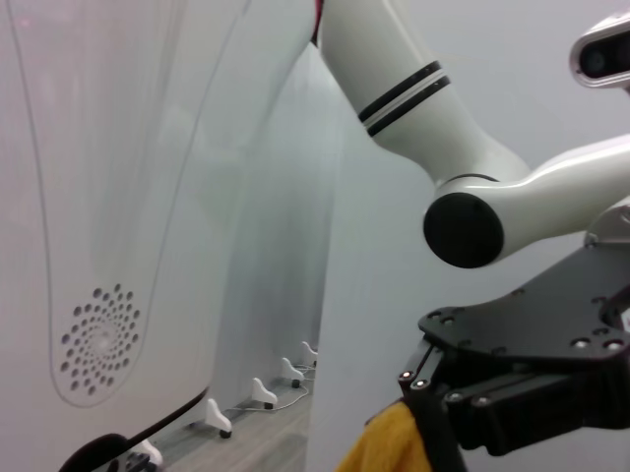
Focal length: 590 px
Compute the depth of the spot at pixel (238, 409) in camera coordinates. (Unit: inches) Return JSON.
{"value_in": 88.8}

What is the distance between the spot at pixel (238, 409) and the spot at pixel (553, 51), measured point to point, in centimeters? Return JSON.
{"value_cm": 187.5}

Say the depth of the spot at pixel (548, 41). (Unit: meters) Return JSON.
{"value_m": 0.698}

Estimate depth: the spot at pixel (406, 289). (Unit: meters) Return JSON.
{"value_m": 0.769}

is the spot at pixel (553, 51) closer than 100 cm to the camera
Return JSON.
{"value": true}

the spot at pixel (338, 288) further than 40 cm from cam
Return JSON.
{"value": true}

